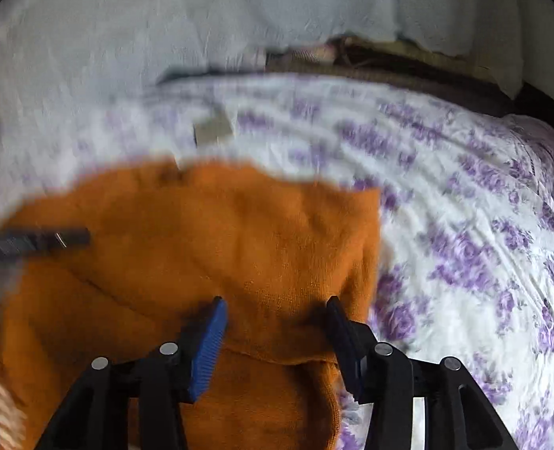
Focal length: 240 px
- State how much farther from the camera point (96, 283) is than point (375, 380).
1) 13.7 centimetres 2) 7.1 centimetres
- 2
- State how much farther from the camera point (361, 93) is than point (124, 342).
1) 8.3 centimetres 2) 28.1 centimetres 3) 18.7 centimetres 4) 12.5 centimetres
- 3
- State how much farther from the camera point (356, 144) is than point (458, 341).
1) 31.2 centimetres 2) 21.3 centimetres 3) 14.5 centimetres
- 3
- How far is point (400, 143) from me, looking through this camera?
1) 35.3 centimetres 2) 23.8 centimetres
- 2
- How far apart are point (124, 342) and point (96, 283) in real space, point to point?
1) 14.6 centimetres 2) 23.9 centimetres 3) 9.0 centimetres 4) 5.5 centimetres
- 4
